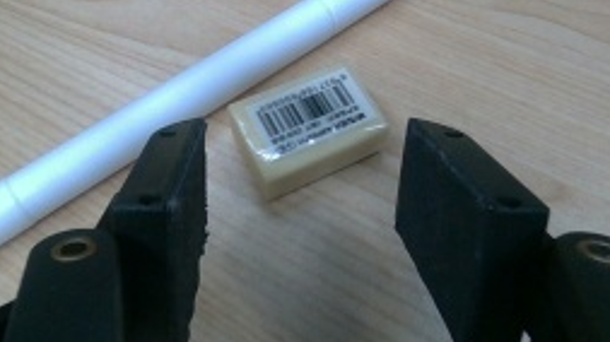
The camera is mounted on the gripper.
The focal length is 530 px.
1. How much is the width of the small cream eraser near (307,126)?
0.023 m
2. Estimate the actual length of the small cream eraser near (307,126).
0.033 m
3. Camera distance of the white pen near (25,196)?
0.118 m
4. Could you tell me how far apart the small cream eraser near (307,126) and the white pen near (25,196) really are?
0.066 m
